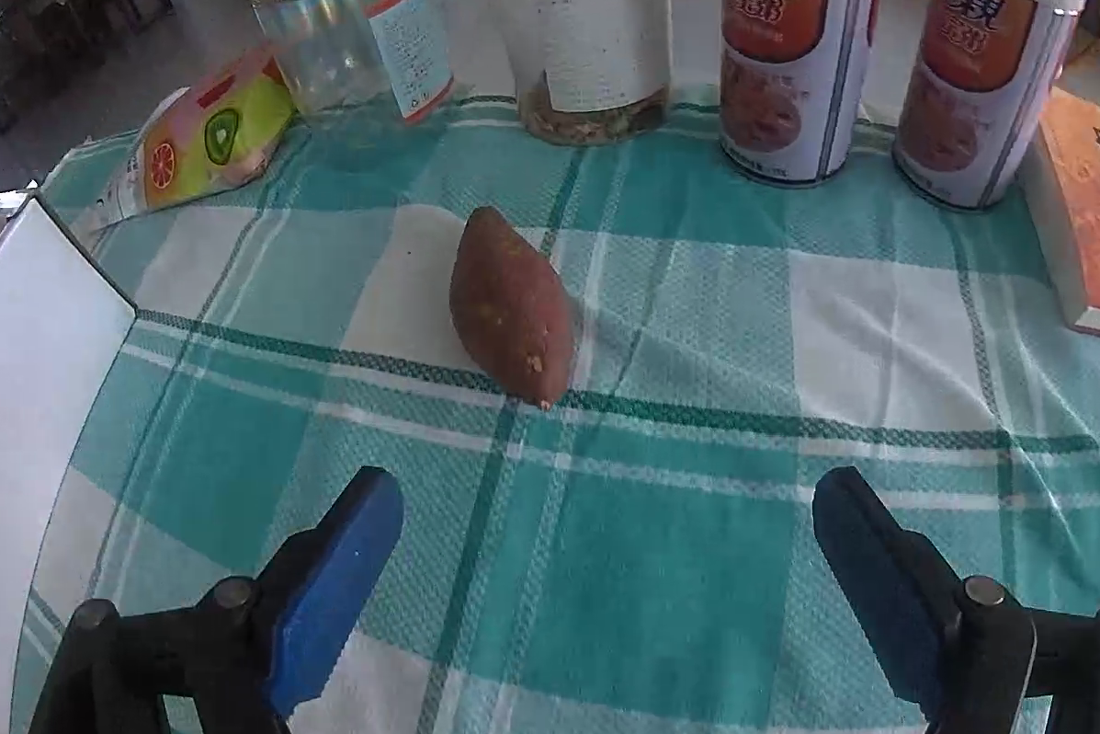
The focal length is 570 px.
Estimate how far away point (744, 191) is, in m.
0.236
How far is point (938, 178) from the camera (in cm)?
21.6
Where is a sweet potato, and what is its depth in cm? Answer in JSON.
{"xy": [512, 312], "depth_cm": 16.9}
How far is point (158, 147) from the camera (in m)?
0.268
